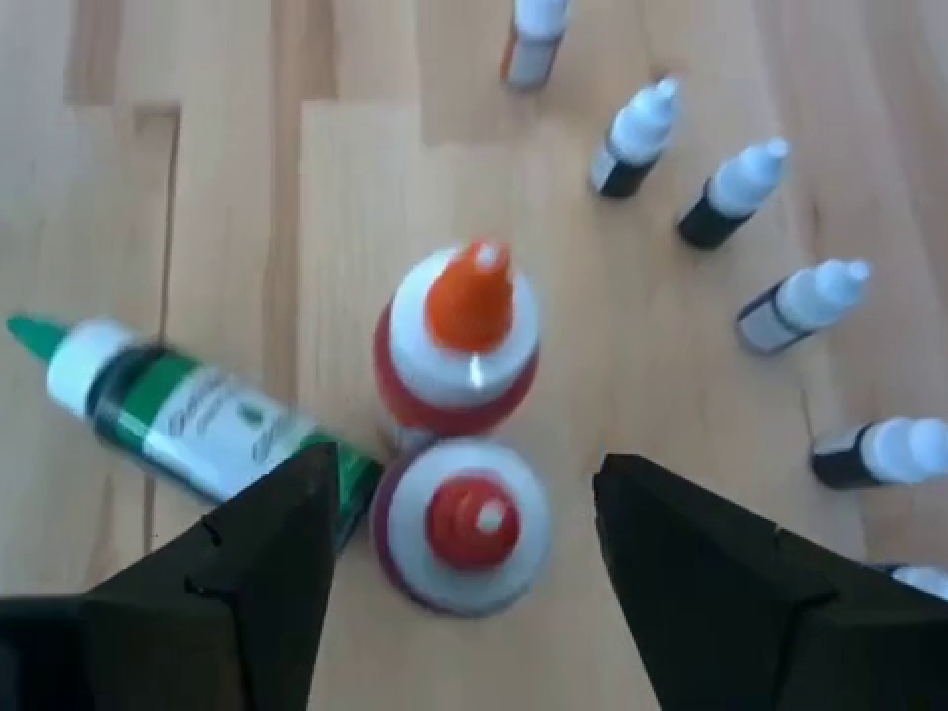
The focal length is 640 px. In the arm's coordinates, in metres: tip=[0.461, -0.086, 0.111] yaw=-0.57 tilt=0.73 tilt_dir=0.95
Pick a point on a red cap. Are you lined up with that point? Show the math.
Red cap: pixel (471, 516)
Where the gripper would land, going straight down: (475, 472)
Gap right in the image: about -0.002 m
Gap up in the image: about -0.008 m
Image right, in the arm's axes = (cos(yaw), sin(yaw)) = (cos(-0.57), sin(-0.57)) = (0.842, -0.540)
Image up, in the arm's axes = (-sin(yaw), cos(yaw)) = (0.540, 0.842)
Move = gap right * image right + gap up * image up = -0.002 * (0.842, -0.540) + (-0.008) * (0.540, 0.842) = (-0.006, -0.006) m
Goal = tip + move = (0.461, -0.086) + (-0.006, -0.006) = (0.455, -0.092) m
Distance to move = sqrt((-0.006)^2 + (-0.006)^2) = 0.008 m
Lined up (within 0.02 m)? 0.008 < 0.02, so yes
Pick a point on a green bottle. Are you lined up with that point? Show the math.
Green bottle: pixel (162, 403)
Where the gripper would land, going straight down: (475, 472)
Gap right in the image: about -0.075 m
Gap up in the image: about 0.029 m
Image right, in the arm's axes = (cos(yaw), sin(yaw)) = (cos(-0.57), sin(-0.57)) = (0.842, -0.540)
Image up, in the arm's axes = (-sin(yaw), cos(yaw)) = (0.540, 0.842)
Move = gap right * image right + gap up * image up = -0.075 * (0.842, -0.540) + 0.029 * (0.540, 0.842) = (-0.047, 0.065) m
Goal = tip + move = (0.461, -0.086) + (-0.047, 0.065) = (0.414, -0.021) m
Distance to move = sqrt((-0.047)^2 + 0.065^2) = 0.080 m
Lined up (within 0.02 m)? 0.080 >= 0.02, so no
